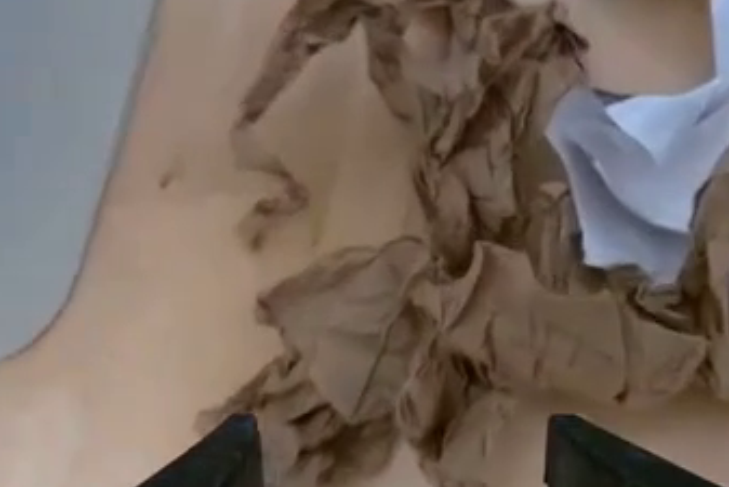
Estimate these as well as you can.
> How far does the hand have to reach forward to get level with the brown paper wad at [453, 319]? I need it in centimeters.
Something like 5.0 centimeters.
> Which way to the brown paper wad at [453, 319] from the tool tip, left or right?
My answer: right.
